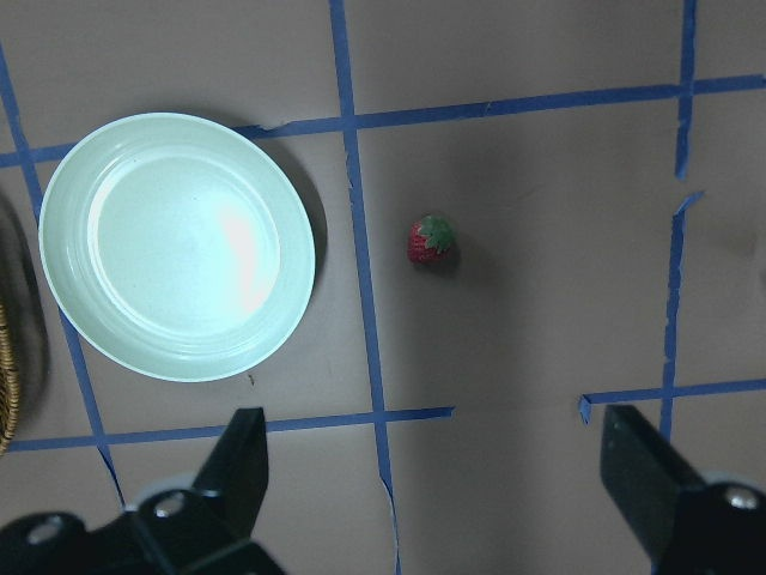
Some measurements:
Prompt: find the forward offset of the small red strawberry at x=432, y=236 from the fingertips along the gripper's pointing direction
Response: roughly 9.5 inches

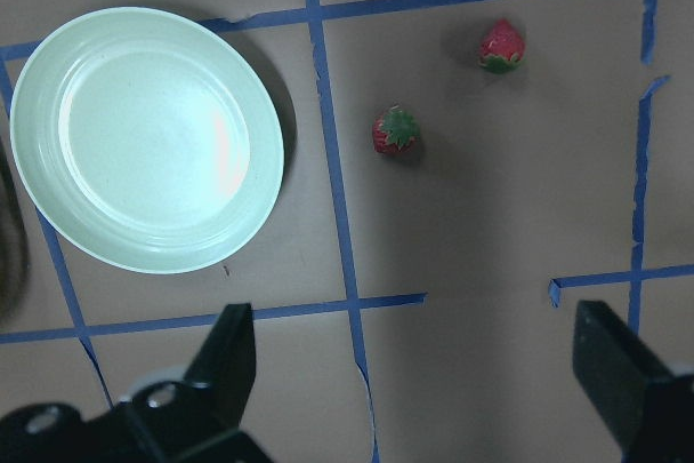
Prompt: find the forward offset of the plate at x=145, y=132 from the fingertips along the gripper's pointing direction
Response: roughly 9.7 inches

